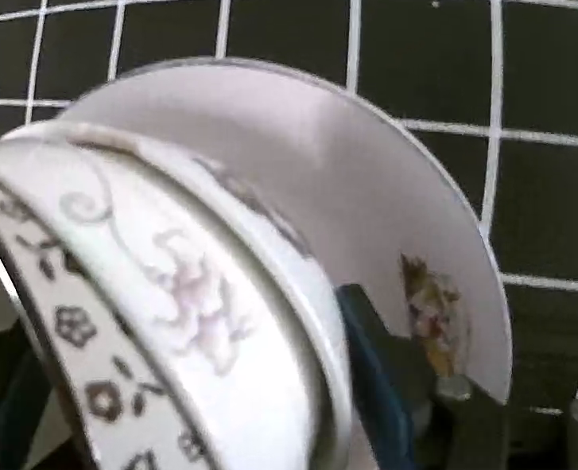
### Of the spot at pixel (443, 64) and the spot at pixel (277, 428), which one is farther from the camera?
The spot at pixel (443, 64).

### Of the spot at pixel (291, 36) and the spot at pixel (165, 286), which one is farther from the camera?
The spot at pixel (291, 36).

### Of the spot at pixel (292, 375) and the spot at pixel (467, 305), which one is farther from the camera?
The spot at pixel (467, 305).

### How much distance separates the camera from the spot at pixel (307, 373)? Give it in millimetres.
Approximately 91 millimeters.

### Quick check: how far is the spot at pixel (443, 64) from the spot at pixel (165, 286)? Give it in millimetres.
Approximately 125 millimeters.

